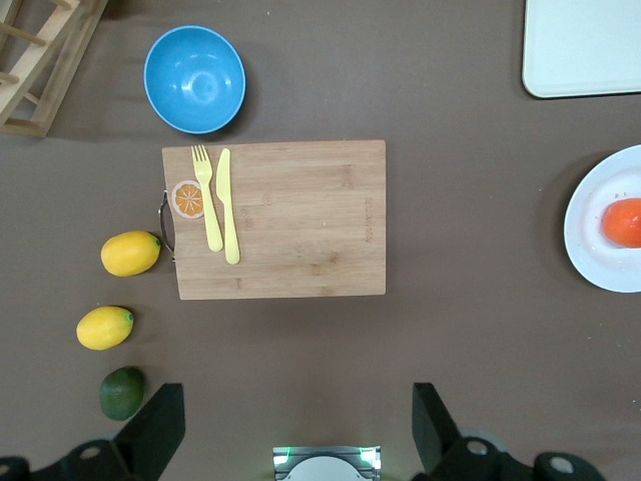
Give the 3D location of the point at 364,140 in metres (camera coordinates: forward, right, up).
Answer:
(0.574, 0.060, 0.153)

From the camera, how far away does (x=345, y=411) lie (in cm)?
67.7

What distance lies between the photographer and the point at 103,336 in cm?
59.1

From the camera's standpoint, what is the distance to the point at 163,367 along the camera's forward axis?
2.166 feet

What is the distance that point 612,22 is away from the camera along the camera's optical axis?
0.536m

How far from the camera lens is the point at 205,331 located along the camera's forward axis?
645 mm

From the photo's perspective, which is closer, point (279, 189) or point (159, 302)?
point (279, 189)

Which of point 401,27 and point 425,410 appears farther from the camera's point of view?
point 401,27

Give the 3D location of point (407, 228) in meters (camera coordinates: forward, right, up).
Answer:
(0.605, 0.130, 0.024)

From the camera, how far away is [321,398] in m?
0.672

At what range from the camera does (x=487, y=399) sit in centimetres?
67.1

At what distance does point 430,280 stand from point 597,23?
0.429m

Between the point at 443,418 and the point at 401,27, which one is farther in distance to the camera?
the point at 401,27

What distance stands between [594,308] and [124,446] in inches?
28.63

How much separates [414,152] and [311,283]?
0.253m

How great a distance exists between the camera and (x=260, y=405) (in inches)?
26.61

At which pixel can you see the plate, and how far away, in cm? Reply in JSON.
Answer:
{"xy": [594, 214], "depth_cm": 59.0}

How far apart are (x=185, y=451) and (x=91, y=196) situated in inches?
18.63
